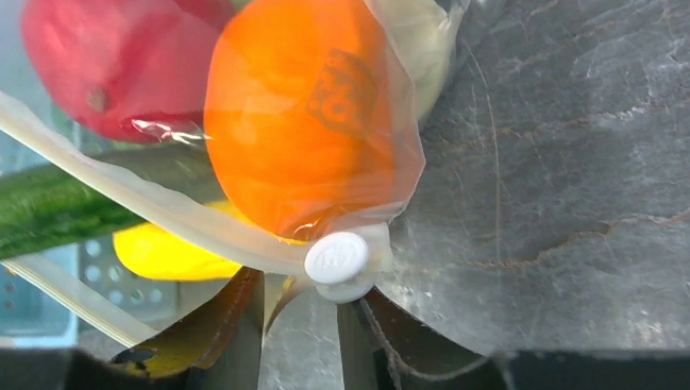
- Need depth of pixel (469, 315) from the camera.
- 0.224 metres
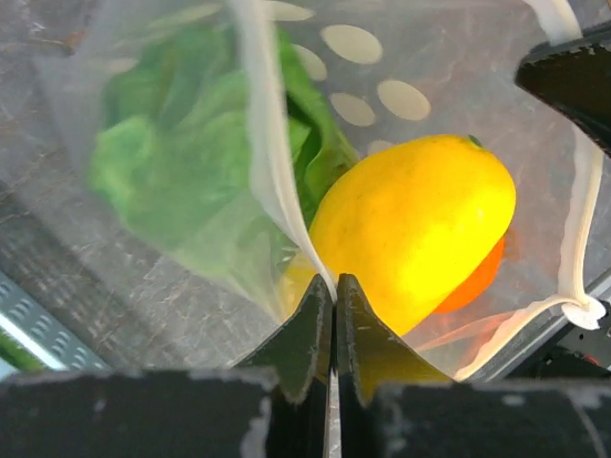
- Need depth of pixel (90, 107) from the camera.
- 0.324 metres
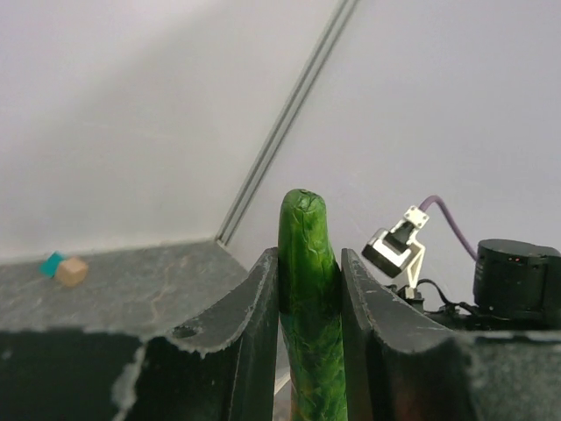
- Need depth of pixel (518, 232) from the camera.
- 0.598 metres
